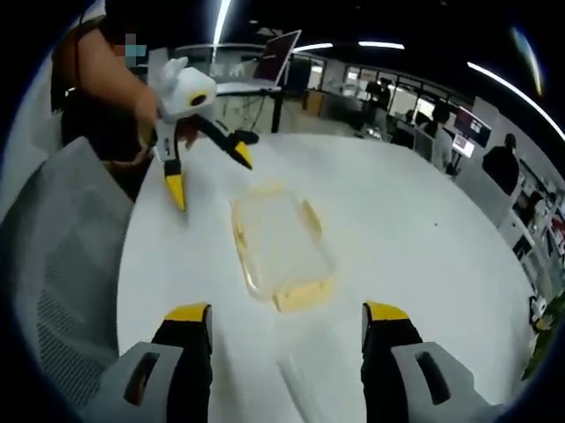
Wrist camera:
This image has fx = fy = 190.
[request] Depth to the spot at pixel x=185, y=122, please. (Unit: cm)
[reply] Somewhere near 23.4 centimeters.
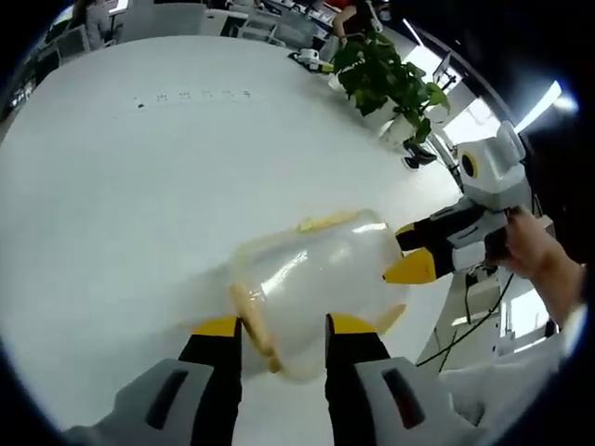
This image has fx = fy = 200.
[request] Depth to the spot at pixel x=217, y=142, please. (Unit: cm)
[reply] Somewhere near 23.5 centimeters.
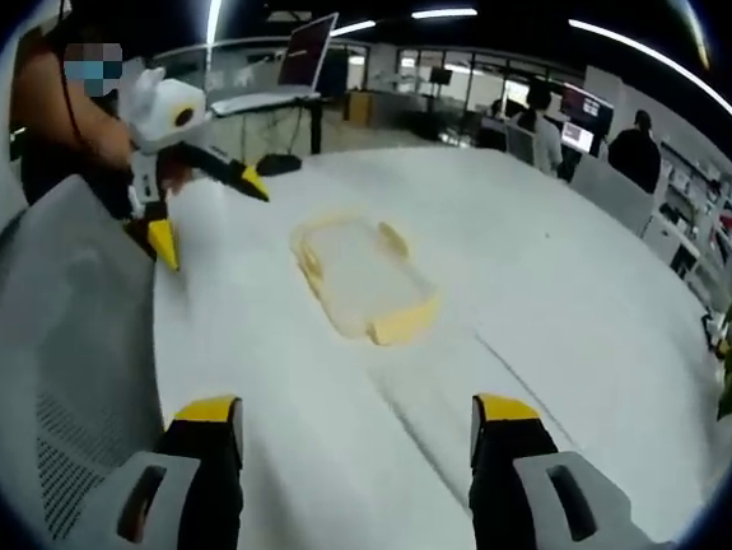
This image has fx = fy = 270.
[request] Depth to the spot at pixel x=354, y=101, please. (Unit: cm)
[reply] Somewhere near 413.6 centimeters.
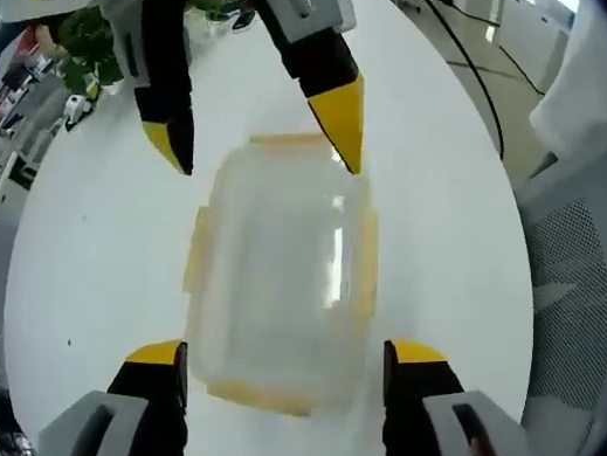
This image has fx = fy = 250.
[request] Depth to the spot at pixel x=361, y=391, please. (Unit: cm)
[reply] Somewhere near 16.4 centimeters.
